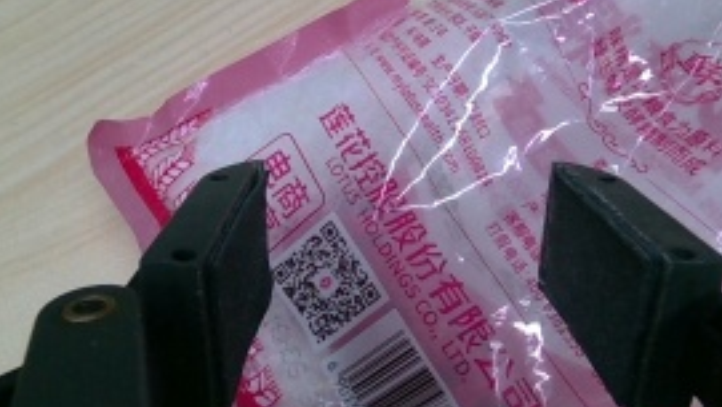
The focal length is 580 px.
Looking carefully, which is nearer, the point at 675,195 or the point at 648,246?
the point at 648,246

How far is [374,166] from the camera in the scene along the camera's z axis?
134 mm

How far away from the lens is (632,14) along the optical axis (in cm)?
14.2

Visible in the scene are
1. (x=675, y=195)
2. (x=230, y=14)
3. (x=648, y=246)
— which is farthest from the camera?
(x=230, y=14)

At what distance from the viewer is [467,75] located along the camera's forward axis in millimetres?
138

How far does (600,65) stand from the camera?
139 millimetres

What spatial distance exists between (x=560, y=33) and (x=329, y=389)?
102 millimetres

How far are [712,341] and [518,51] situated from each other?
87 millimetres

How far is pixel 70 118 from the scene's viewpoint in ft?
0.61

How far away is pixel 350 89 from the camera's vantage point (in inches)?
5.66

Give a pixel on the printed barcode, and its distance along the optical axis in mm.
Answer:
[400, 400], 124 mm

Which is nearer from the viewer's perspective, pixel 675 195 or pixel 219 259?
pixel 219 259

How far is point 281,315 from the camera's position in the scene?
0.462 ft

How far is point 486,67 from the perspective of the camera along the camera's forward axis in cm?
13.8

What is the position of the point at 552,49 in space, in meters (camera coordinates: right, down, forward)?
(0.047, -0.038, 0.140)

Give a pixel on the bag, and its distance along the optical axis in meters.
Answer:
(552, 129), 0.136 meters

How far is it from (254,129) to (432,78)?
49 millimetres

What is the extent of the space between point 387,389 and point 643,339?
0.207 feet

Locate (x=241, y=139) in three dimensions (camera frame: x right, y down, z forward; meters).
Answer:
(-0.031, -0.017, 0.153)
